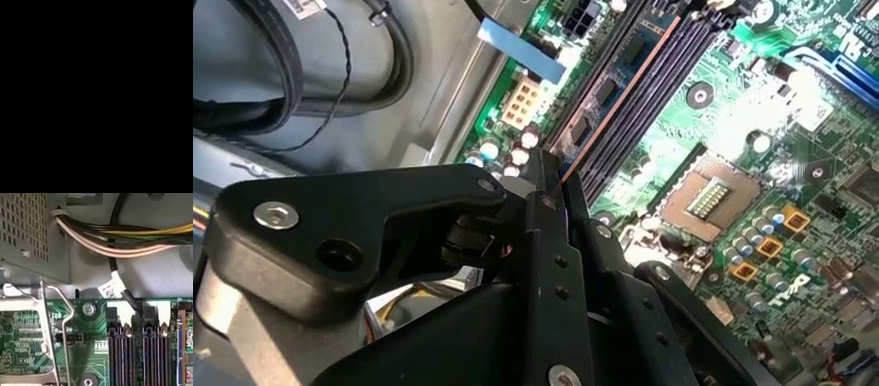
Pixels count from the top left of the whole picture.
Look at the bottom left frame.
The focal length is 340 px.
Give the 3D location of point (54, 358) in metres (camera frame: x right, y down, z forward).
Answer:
(-0.023, 0.038, 0.190)

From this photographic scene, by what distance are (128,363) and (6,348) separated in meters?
0.07

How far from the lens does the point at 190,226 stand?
0.20 m

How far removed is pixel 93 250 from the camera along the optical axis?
7.75 inches

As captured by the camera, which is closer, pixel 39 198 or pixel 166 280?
pixel 39 198

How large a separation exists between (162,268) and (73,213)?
6.3 centimetres

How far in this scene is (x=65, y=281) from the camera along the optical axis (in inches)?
8.12

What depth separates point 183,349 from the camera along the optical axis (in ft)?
0.62

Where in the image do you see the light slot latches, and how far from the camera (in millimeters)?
(159,307), 178 millimeters

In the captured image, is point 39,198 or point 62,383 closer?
point 39,198

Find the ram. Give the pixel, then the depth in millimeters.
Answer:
(183,374), 185 millimeters

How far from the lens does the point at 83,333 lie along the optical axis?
0.662 feet

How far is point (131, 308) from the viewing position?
0.623 feet

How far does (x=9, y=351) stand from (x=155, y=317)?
3.53 inches

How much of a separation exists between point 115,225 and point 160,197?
37 mm

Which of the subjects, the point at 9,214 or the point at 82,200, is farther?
the point at 82,200

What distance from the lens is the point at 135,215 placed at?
0.21 meters

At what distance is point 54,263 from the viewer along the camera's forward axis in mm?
186

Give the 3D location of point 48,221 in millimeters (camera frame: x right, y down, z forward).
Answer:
(-23, -33, 182)
